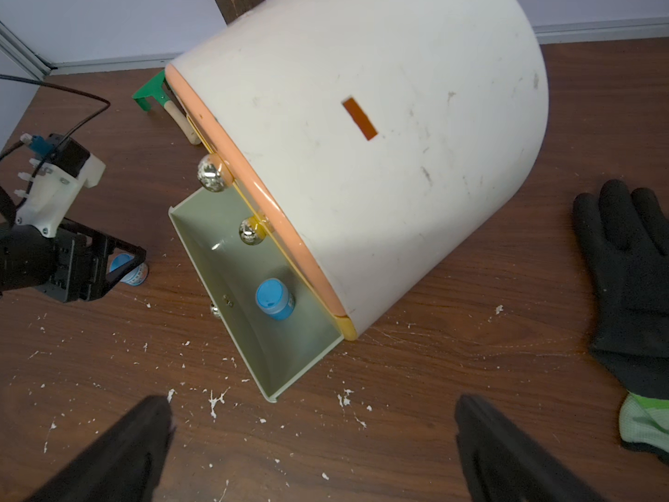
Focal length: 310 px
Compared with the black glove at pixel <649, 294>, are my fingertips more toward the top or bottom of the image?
bottom
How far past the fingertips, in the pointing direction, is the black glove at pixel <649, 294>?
178 millimetres
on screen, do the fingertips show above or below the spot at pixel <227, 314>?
below
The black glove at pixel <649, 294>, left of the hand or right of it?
right
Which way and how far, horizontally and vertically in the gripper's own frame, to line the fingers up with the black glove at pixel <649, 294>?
327 millimetres to the right / 86 millimetres down
